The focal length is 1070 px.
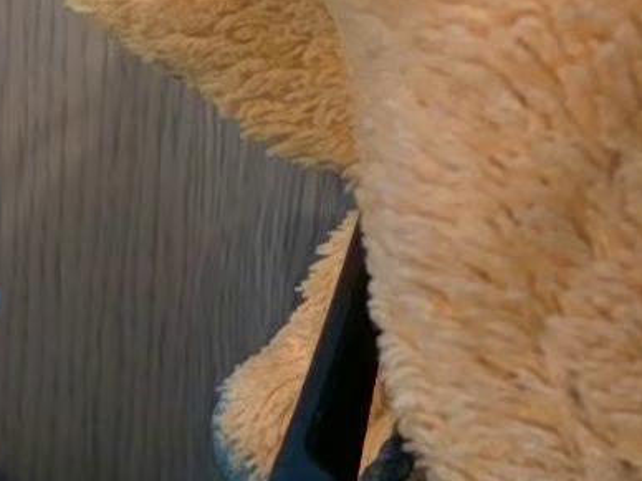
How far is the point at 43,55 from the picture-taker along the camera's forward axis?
1.555 feet

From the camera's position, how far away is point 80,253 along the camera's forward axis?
0.506 meters

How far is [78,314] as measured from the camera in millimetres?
518

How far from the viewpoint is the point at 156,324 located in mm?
514

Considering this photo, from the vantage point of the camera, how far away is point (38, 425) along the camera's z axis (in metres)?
0.544

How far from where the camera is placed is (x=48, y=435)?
1.791 ft

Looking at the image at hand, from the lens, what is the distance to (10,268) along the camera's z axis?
51.5 cm

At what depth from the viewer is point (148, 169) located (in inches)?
19.12
